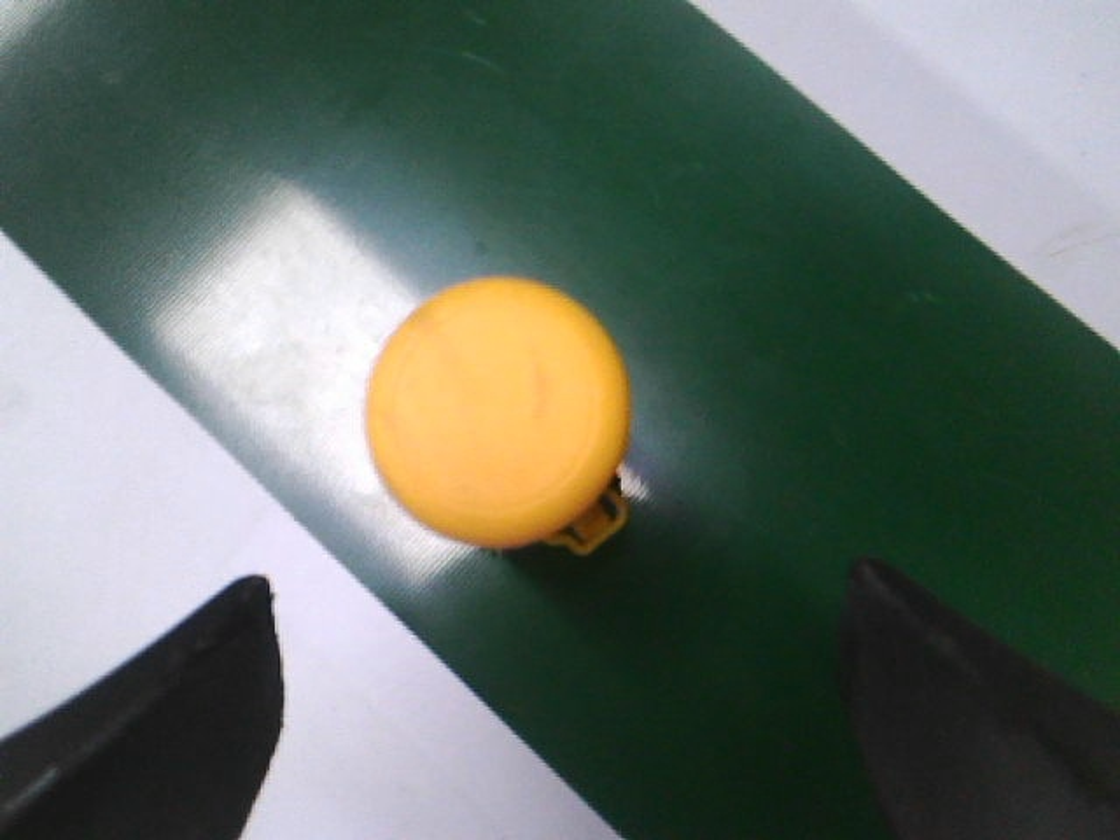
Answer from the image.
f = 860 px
Edge to edge, the yellow button at pixel x=499, y=389 spans 3.4 cm.
